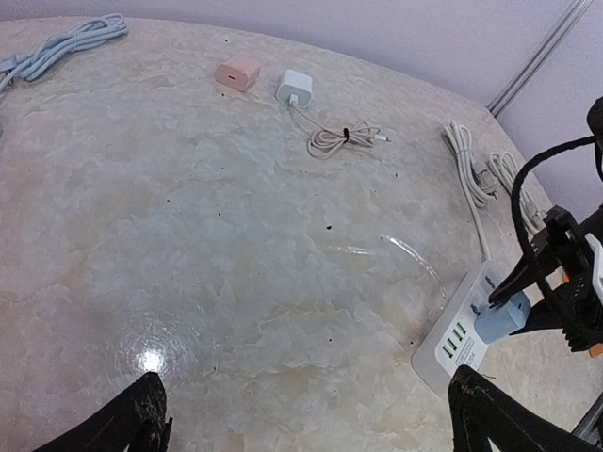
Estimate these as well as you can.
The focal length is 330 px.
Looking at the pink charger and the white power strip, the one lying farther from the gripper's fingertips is the pink charger.
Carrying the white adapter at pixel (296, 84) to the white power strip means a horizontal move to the right in the frame.
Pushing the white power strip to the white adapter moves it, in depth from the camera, farther
